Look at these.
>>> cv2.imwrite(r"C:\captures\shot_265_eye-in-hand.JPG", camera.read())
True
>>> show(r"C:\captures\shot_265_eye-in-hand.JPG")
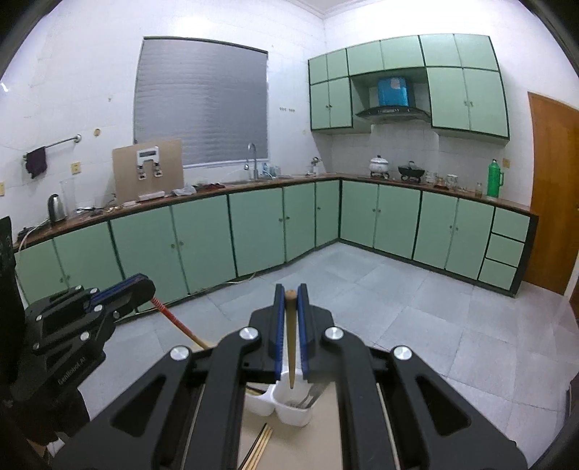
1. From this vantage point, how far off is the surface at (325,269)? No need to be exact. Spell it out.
Seven feet
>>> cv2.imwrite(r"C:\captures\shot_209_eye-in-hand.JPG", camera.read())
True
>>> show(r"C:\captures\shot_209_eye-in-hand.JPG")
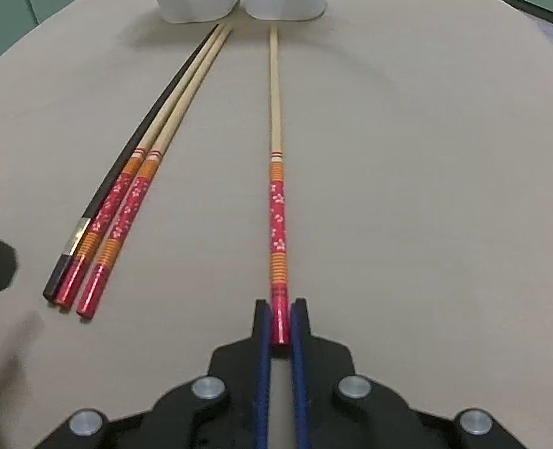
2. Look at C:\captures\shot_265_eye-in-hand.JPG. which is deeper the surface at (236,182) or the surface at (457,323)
The surface at (236,182)
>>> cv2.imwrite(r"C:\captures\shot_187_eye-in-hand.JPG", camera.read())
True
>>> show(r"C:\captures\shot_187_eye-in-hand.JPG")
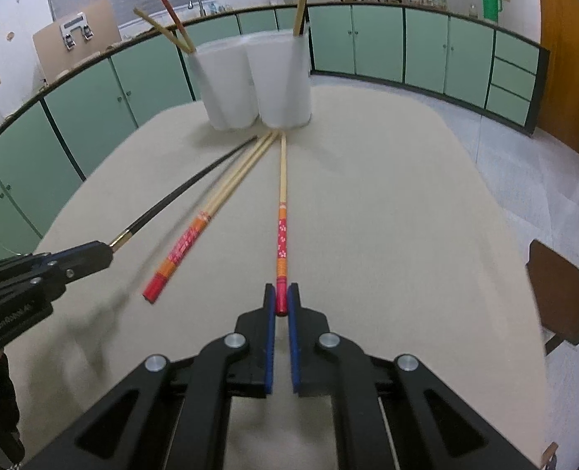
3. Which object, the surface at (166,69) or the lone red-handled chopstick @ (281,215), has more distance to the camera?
The surface at (166,69)
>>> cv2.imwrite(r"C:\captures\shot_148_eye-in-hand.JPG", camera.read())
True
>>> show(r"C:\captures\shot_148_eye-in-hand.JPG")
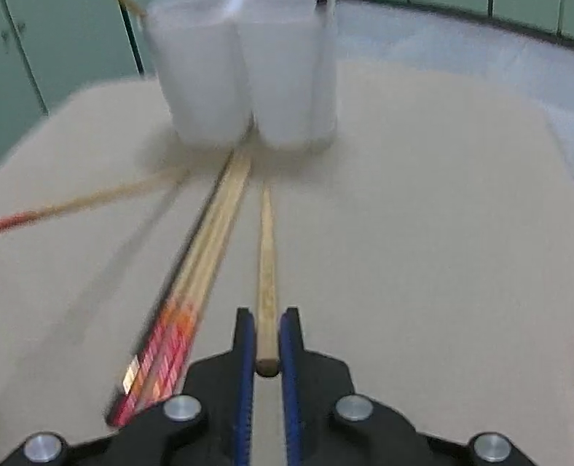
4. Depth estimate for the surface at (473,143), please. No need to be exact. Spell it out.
One foot
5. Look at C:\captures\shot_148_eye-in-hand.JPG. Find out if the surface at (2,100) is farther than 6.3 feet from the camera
Nope
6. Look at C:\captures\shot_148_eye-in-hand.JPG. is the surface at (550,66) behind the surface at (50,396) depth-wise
Yep
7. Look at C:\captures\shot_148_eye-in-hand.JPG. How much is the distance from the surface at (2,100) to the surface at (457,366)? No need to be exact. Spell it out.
Five feet
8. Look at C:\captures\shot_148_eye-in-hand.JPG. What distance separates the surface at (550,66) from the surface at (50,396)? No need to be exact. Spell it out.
Six feet
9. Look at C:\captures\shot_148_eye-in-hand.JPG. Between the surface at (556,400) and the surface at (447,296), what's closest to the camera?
The surface at (556,400)
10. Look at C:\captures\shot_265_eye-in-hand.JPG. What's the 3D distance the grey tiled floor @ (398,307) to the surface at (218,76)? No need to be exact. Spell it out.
Eight feet
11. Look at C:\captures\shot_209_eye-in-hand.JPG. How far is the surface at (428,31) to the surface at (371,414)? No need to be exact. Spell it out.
One foot
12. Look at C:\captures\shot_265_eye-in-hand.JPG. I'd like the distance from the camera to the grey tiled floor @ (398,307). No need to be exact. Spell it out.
Five feet
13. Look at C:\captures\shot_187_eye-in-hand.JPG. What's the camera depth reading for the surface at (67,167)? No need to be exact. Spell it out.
Three feet
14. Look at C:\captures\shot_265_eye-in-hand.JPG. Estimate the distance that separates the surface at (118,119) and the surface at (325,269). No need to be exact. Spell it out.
Eight feet
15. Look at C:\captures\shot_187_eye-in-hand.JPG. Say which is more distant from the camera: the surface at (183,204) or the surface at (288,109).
The surface at (288,109)
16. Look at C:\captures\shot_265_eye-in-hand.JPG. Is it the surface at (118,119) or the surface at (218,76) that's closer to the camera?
The surface at (118,119)
